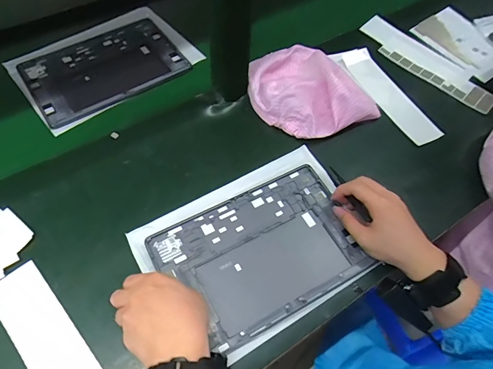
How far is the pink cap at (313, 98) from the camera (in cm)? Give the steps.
Edges: (250, 102), (375, 102)
Real span ≈ 20.9 cm
Span in pixels = 375 − 250 = 125 px
Focal length ≈ 350 px
Depth = focal length × real span ÷ span in pixels = 350 × 20.9 ÷ 125 = 58.5 cm
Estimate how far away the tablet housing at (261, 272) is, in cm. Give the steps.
Edges: (155, 268), (315, 172)
Real span ≈ 24.1 cm
Span in pixels = √((315 − 155)² + (268 − 172)²) = 187 px
Depth = focal length × real span ÷ span in pixels = 350 × 24.1 ÷ 187 = 45.1 cm
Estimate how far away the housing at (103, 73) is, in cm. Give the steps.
Edges: (33, 100), (171, 42)
Real span ≈ 27.0 cm
Span in pixels = √((171 − 33)² + (100 − 42)²) = 150 px
Depth = focal length × real span ÷ span in pixels = 350 × 27.0 ÷ 150 = 63.0 cm
